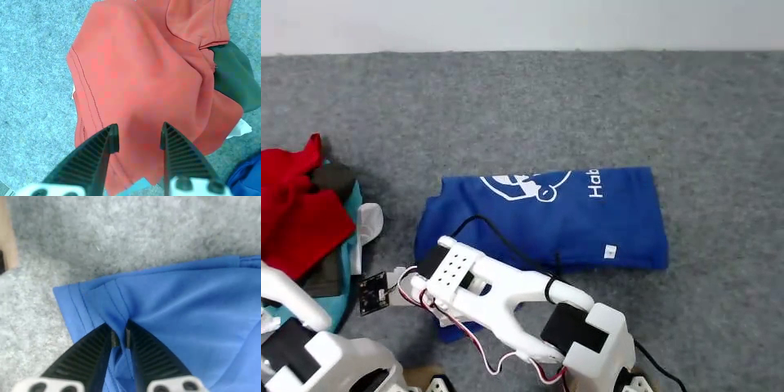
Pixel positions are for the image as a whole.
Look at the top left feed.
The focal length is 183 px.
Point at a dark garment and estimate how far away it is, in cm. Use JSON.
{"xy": [232, 78], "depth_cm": 19.1}
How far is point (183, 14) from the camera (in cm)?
24.7
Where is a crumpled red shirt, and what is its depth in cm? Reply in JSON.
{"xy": [138, 82], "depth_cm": 14.9}
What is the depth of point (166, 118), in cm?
13.9
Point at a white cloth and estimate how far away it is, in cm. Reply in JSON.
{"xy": [240, 128], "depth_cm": 20.5}
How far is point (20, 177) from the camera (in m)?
0.277
